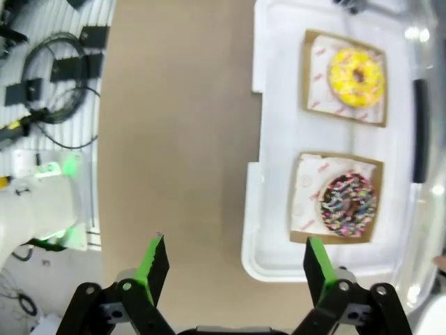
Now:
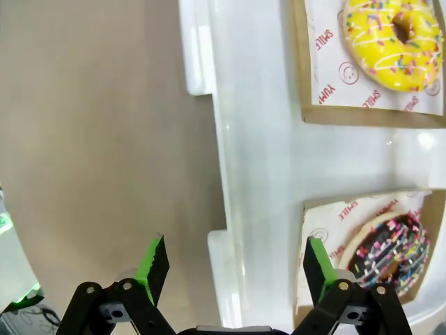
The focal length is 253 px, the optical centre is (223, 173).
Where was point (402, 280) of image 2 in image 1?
[358, 215]
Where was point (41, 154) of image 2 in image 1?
[148, 107]
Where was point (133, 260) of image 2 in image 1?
[192, 183]
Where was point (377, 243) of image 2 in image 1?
[339, 182]
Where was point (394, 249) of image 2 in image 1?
[350, 188]
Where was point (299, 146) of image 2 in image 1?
[299, 127]
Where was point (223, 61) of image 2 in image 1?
[268, 80]
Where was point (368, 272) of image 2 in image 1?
[335, 199]
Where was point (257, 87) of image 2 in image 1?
[283, 95]
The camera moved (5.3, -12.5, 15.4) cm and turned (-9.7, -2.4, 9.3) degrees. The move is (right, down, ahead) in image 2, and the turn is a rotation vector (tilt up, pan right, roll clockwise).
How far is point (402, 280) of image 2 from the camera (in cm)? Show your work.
Same point in image 1: (358, 215)
Lens distortion: too large to triangulate
Depth ≈ 17.3 cm
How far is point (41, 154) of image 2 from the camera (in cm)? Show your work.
Same point in image 1: (148, 107)
Lens distortion: too large to triangulate
Depth ≈ 19.6 cm
